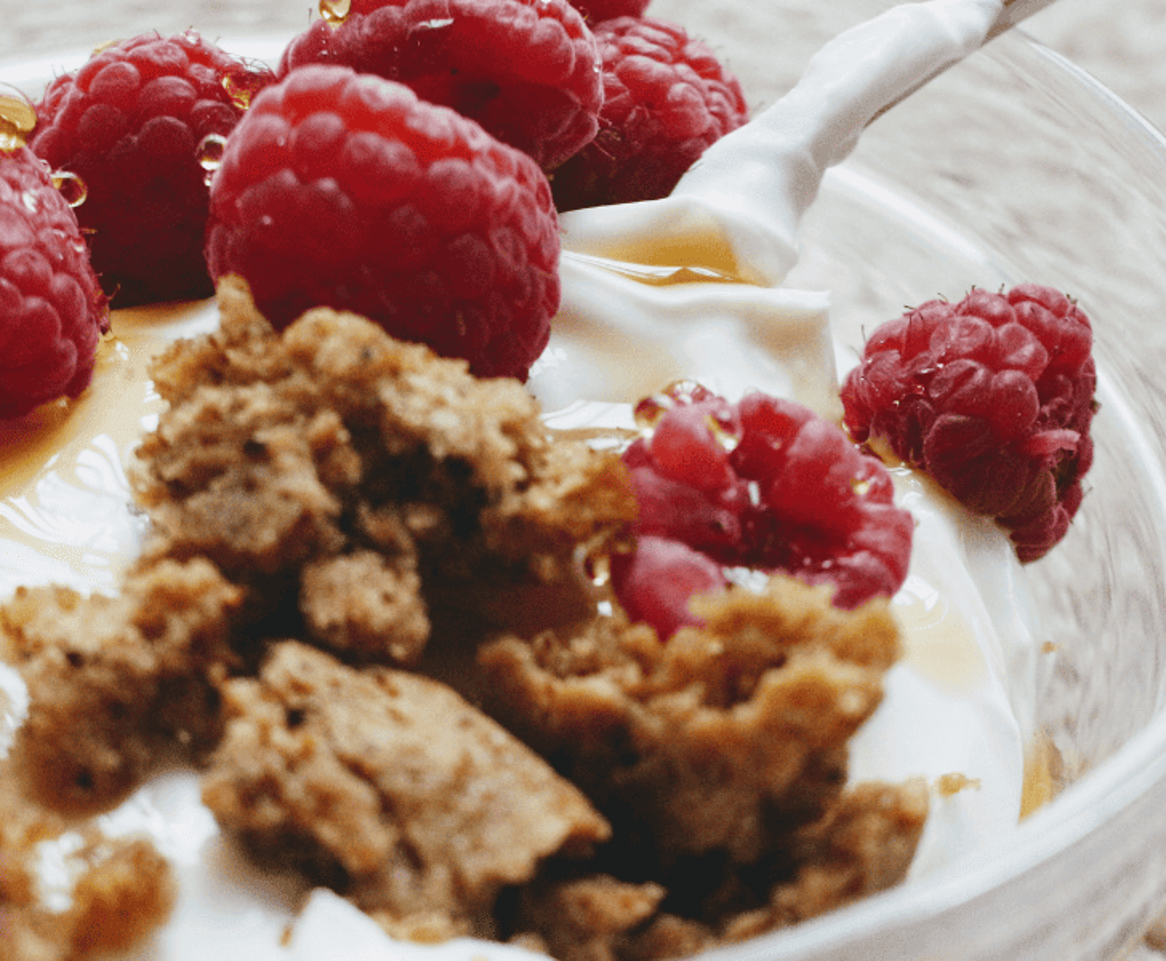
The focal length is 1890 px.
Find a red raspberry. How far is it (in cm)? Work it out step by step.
Position in the image: (386, 220)
Edges: (229, 143), (556, 297)
Size in pixels = √((556 − 229)² + (297 − 143)²) = 361 px
Real size ≈ 2.1 cm
Depth = focal length × real size / size in pixels = 1890 × 2.1 / 361 = 11.0 cm
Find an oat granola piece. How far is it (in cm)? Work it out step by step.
Position in the image: (370, 481)
Edges: (164, 414), (606, 534)
Size in pixels = √((606 − 164)² + (534 − 414)²) = 458 px
Real size ≈ 2.5 cm
Depth = focal length × real size / size in pixels = 1890 × 2.5 / 458 = 10.3 cm
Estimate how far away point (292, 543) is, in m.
0.101
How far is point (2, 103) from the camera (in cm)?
12.9
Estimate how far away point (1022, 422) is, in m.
0.129
